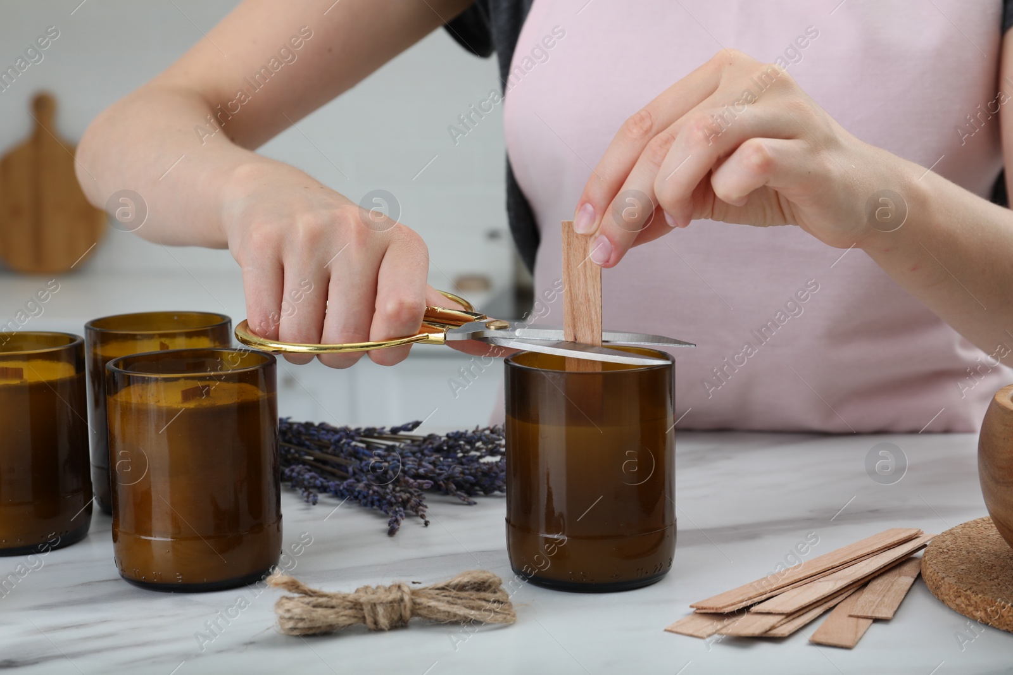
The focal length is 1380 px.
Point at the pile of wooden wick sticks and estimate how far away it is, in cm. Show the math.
Position in the image: (815, 592)
Edge pixels: (666, 629), (921, 563)
Size in pixels = sqrt((921 - 666)^2 + (629 - 563)^2) = 263 px
True size: about 11.5 cm
Depth = focal length * true size / size in pixels = 1380 * 11.5 / 263 = 60.3 cm
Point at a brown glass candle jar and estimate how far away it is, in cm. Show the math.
Position in the image: (194, 469)
Edge pixels: (192, 349), (197, 590)
Size in pixels = sqrt((197 - 192)^2 + (590 - 349)^2) = 241 px
True size: about 10.9 cm
Depth = focal length * true size / size in pixels = 1380 * 10.9 / 241 = 62.4 cm
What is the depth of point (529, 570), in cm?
62.7
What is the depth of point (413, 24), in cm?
102.7
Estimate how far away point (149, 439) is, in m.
0.617
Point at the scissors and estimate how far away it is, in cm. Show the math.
Position in the image: (482, 331)
Edge pixels: (235, 331), (689, 343)
Size in pixels = sqrt((689 - 235)^2 + (343 - 331)^2) = 454 px
True size: about 21.9 cm
Depth = focal length * true size / size in pixels = 1380 * 21.9 / 454 = 66.6 cm
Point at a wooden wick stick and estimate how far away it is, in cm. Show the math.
Position in the image: (580, 297)
Edge pixels: (572, 221), (587, 371)
Size in pixels = sqrt((587 - 572)^2 + (371 - 221)^2) = 151 px
True size: about 7.0 cm
Depth = focal length * true size / size in pixels = 1380 * 7.0 / 151 = 64.0 cm
